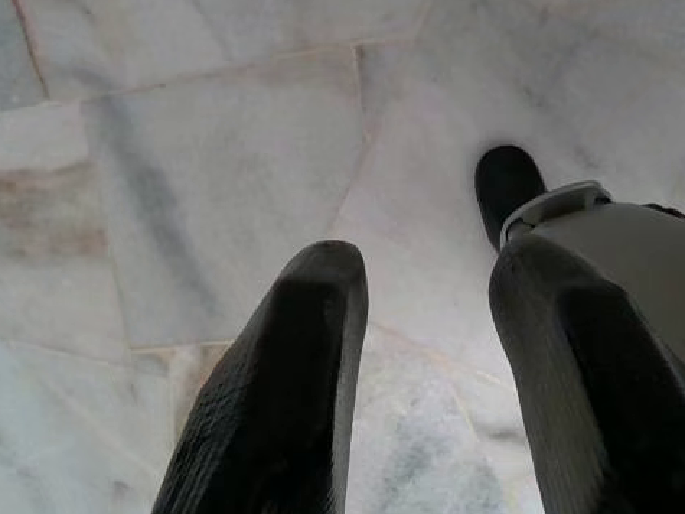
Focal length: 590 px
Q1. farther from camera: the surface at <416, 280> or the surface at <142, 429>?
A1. The surface at <142, 429>.

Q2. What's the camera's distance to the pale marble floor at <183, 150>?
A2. Roughly 696 mm.

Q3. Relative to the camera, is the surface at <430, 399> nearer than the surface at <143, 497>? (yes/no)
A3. Yes.

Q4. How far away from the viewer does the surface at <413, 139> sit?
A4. Roughly 633 mm.

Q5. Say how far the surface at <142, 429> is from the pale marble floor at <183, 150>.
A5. Roughly 361 mm.

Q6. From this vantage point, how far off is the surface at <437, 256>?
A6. Roughly 651 mm.

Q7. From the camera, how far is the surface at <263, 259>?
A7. Roughly 698 mm.

